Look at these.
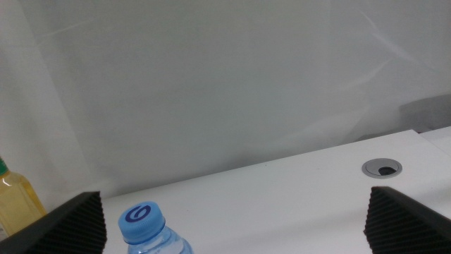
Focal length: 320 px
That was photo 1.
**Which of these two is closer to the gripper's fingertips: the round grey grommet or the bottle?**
the bottle

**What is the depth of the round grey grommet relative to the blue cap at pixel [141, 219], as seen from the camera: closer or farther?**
farther

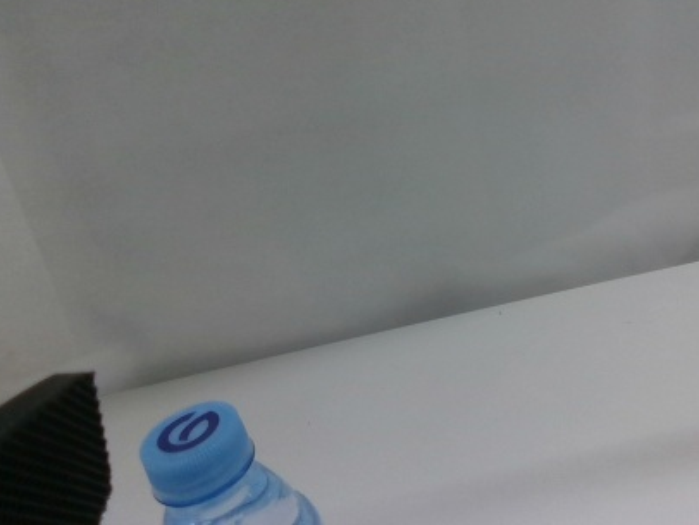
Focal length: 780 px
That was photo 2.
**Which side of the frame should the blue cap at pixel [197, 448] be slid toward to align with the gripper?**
right

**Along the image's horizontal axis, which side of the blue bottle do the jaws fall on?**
right

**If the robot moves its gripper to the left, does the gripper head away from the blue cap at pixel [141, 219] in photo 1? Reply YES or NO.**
NO

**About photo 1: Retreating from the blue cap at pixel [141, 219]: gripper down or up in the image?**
up

